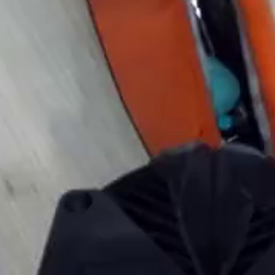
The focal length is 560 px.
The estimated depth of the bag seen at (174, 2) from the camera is 24 cm.
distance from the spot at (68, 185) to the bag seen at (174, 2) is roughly 12 cm
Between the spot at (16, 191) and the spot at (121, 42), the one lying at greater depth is the spot at (16, 191).
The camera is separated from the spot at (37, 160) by 32 cm.
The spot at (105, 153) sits 32 cm from the camera.
